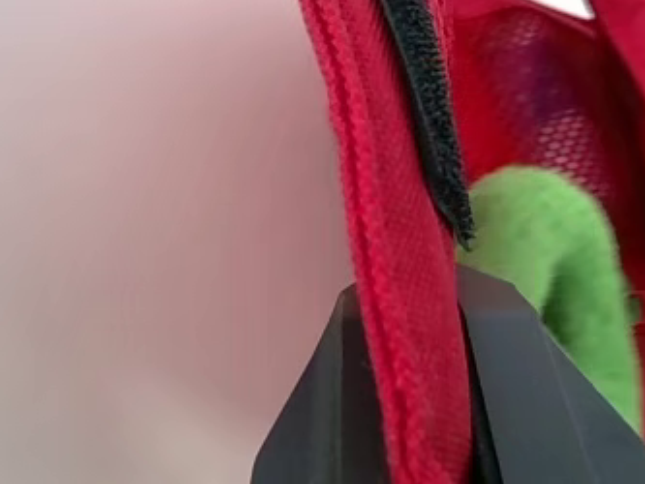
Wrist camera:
Q1. So how far away from us is point column 343, row 51 in this picture? Round it. Spell it out.
A1. seven centimetres

Q2. So how far away from us is point column 283, row 424 in this picture? Round it. Spell it out.
A2. seven centimetres

Q3. So how far away from us is point column 70, row 242 in this picture? Round it. Spell it out.
A3. fifteen centimetres

Q4. So how far away from us is point column 175, row 405 in this picture? Round it. Spell it out.
A4. fifteen centimetres

